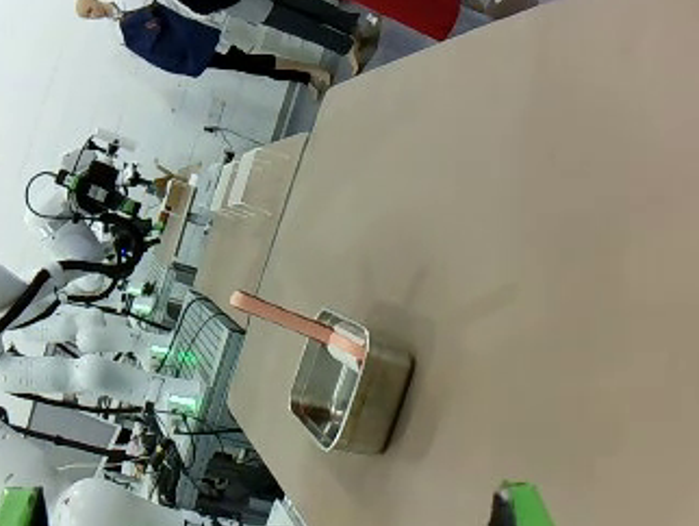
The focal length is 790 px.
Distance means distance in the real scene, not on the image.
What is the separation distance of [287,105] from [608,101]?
4.749 meters

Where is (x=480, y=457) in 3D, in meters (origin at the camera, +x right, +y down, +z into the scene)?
(0.105, 0.152, 0.601)

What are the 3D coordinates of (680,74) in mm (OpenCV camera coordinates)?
(236, -134, 515)

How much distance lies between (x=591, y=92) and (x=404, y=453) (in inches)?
14.27

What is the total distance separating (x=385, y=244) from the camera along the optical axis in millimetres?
925

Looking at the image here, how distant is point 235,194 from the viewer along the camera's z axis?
2.561 meters

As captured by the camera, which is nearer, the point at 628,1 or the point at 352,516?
the point at 628,1

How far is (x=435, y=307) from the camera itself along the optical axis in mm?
761

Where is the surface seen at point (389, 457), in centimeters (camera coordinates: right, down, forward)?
(4.0, 18.7, 74.1)

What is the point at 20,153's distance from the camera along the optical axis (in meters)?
4.493

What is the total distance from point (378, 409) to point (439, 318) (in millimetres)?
104

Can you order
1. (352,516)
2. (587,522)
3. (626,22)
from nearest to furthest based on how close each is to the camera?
1. (587,522)
2. (626,22)
3. (352,516)

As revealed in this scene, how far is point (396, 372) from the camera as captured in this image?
0.740 metres

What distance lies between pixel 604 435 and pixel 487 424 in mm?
141

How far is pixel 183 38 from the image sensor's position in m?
4.442

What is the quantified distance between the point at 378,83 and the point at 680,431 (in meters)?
0.799

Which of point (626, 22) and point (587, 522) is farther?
point (626, 22)

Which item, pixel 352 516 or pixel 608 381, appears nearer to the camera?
pixel 608 381

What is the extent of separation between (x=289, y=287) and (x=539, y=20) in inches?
24.88

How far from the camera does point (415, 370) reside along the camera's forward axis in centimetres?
74.9

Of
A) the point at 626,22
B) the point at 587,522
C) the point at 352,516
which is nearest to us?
the point at 587,522

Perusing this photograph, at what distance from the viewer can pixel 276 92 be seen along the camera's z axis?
203.19 inches

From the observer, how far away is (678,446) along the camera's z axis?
1.379 feet
